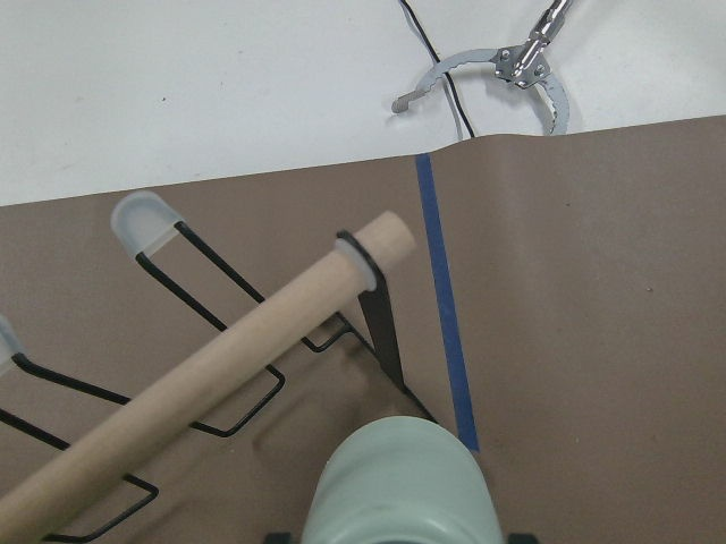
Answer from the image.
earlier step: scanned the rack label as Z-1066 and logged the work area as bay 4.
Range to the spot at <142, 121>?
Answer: 53.5 centimeters
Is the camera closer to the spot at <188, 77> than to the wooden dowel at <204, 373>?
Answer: no
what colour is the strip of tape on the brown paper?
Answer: the strip of tape is blue.
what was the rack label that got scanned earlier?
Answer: the rack label was Z-1066.
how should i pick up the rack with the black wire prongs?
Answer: grip the wooden rod firmly
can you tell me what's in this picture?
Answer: a black wire rack with a wooden rod and a pale green rounded object sit over brown paper with a strip of tape, with a metal clamp and a thin black cable on the white surface behind.
